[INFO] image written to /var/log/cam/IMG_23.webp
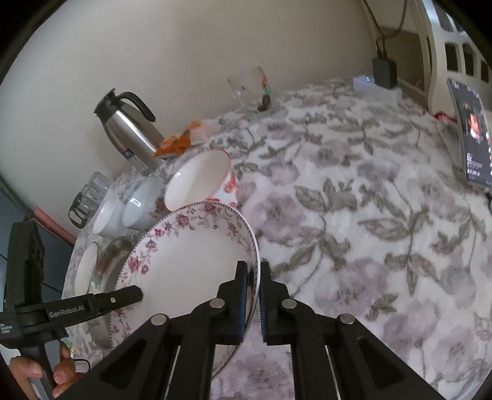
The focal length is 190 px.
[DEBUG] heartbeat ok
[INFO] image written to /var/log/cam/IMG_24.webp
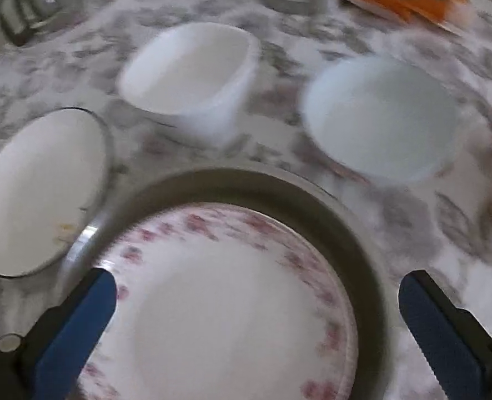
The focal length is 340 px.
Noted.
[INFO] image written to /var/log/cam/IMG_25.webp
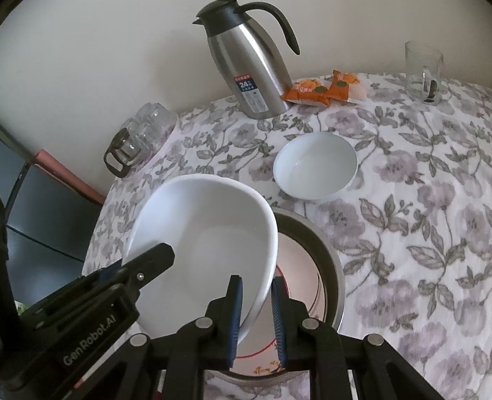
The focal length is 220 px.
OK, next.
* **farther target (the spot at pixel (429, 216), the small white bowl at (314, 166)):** small white bowl at (314, 166)
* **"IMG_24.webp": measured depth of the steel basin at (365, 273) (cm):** 19.2
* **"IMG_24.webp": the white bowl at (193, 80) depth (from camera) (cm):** 32.3
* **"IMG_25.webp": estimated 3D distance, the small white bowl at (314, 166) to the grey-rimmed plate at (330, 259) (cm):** 14.7
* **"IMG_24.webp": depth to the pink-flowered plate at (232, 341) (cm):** 21.5
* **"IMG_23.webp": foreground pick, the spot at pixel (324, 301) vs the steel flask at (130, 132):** spot at pixel (324, 301)
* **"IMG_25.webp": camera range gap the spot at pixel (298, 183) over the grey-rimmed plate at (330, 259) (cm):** 9.3
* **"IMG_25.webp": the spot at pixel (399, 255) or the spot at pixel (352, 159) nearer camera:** spot at pixel (399, 255)
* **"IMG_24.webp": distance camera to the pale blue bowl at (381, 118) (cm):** 25.3
